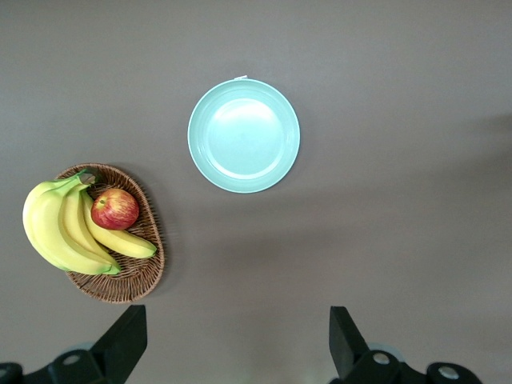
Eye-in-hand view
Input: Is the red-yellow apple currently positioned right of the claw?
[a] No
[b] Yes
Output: a
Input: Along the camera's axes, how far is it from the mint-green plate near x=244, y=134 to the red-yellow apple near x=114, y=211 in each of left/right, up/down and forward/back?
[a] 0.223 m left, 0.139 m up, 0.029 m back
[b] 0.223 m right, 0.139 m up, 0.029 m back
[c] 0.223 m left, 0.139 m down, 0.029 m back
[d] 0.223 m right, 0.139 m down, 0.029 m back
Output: c
